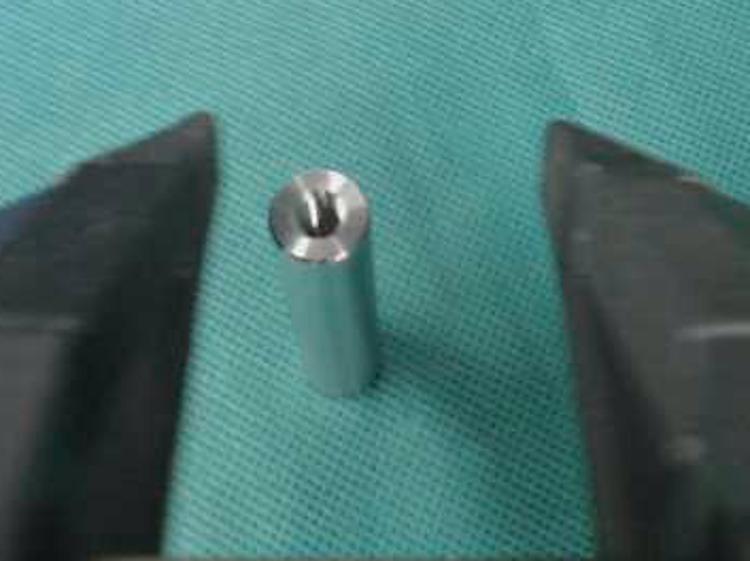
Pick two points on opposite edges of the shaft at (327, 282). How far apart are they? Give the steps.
True size ≈ 1.0 cm
Opposite edges: (286, 286), (373, 279)
Size in pixels = sqrt((373 - 286)^2 + (286 - 279)^2) = 87 px
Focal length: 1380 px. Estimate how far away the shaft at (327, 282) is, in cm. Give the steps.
Depth = focal length * true size / size in pixels = 1380 * 1.0 / 87 = 15.9 cm
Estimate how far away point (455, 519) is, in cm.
18.5
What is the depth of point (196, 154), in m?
0.14
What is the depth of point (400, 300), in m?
0.20
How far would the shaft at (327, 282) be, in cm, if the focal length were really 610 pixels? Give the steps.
Depth = focal length * true size / size in pixels = 610 * 1.0 / 87 = 7.0 cm
